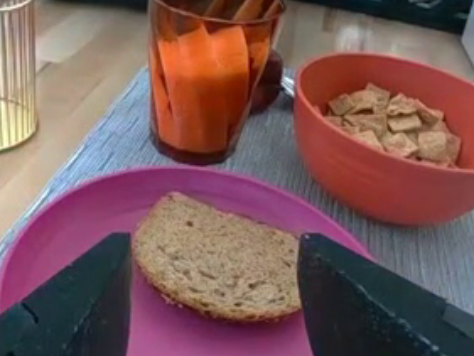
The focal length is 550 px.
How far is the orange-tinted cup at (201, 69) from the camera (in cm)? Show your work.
Actual span ≈ 7.5 cm
Opposite edges: (149, 69), (265, 69)
Apparent span = 265 − 149 = 116 px
Distance = focal length × actual span ÷ apparent span = 550 × 7.5 ÷ 116 = 35.6 cm
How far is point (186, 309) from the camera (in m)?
0.27
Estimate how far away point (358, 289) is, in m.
0.08
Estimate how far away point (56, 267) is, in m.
0.28
